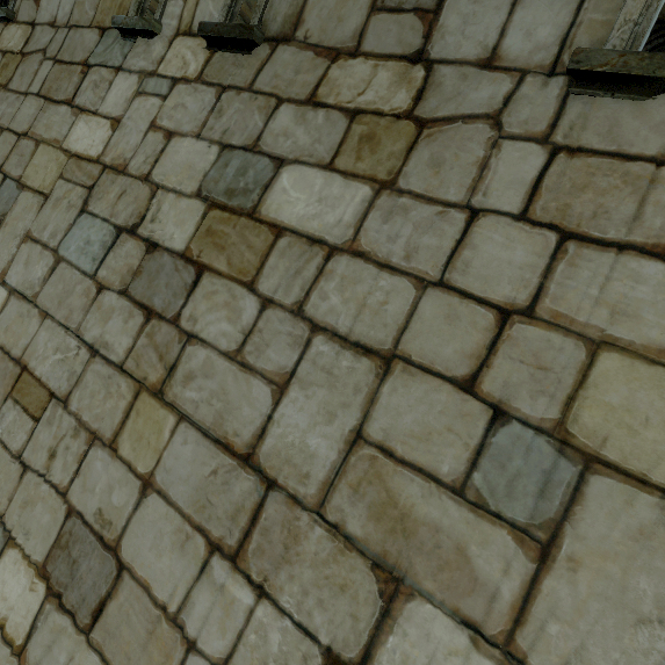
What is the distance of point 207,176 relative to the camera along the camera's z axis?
213 centimetres

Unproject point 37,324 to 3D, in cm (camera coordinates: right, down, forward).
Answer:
(-190, -5, 240)

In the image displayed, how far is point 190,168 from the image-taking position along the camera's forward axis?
2200 millimetres

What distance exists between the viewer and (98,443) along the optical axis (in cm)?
199

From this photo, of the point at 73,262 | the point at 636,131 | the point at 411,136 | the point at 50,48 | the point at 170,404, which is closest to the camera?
the point at 636,131

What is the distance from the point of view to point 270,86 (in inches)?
83.1

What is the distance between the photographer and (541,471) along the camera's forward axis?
125 cm

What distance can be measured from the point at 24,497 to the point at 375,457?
2.02 metres

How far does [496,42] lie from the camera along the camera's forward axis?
1.65 meters

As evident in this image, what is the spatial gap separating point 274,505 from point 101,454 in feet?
3.43

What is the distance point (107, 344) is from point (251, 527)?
1.31 m

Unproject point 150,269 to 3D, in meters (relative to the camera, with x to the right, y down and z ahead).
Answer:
(-1.05, -0.36, 2.13)

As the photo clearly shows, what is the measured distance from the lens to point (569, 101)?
4.90 feet

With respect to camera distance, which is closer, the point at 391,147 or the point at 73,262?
the point at 391,147

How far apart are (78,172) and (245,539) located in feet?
8.69

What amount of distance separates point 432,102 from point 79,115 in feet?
8.73

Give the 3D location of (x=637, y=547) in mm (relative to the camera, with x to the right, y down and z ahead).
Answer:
(922, 647, 1128)

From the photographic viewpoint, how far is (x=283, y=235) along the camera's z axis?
1.84 meters

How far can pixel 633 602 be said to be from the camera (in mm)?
1103

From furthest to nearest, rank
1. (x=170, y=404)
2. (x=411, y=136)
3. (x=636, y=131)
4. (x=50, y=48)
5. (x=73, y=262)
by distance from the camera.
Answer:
1. (x=50, y=48)
2. (x=73, y=262)
3. (x=170, y=404)
4. (x=411, y=136)
5. (x=636, y=131)

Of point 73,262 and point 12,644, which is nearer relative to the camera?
point 12,644

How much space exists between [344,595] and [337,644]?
160 millimetres

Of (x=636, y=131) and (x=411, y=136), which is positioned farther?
(x=411, y=136)
